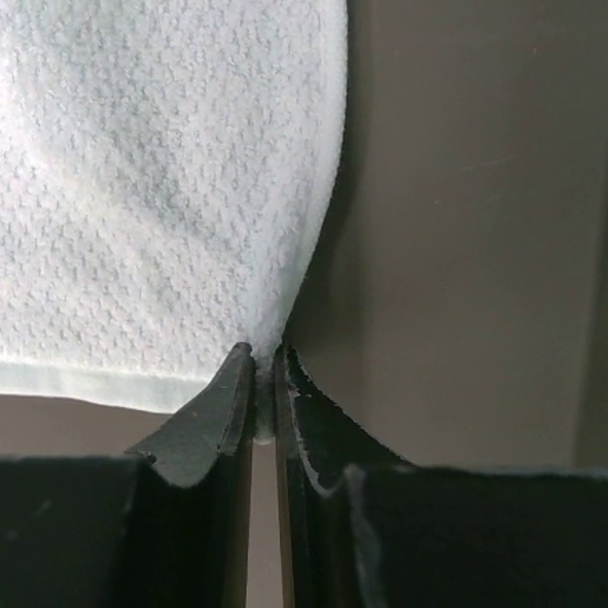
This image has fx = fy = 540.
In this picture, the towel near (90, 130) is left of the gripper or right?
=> Left!
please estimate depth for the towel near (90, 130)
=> I'd say 14.9 cm.
